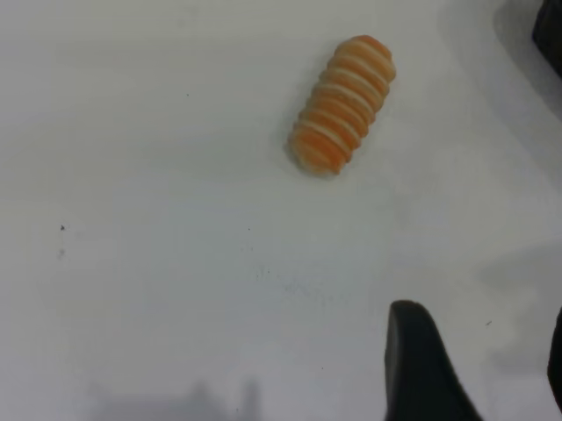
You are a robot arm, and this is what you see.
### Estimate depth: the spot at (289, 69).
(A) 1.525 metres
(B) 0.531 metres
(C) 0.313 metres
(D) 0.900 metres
B

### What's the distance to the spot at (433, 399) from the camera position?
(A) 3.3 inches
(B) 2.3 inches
A

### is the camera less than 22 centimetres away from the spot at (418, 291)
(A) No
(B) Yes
A

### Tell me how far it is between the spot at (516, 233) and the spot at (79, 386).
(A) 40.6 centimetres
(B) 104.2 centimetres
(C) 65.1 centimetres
A

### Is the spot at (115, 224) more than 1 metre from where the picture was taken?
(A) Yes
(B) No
B

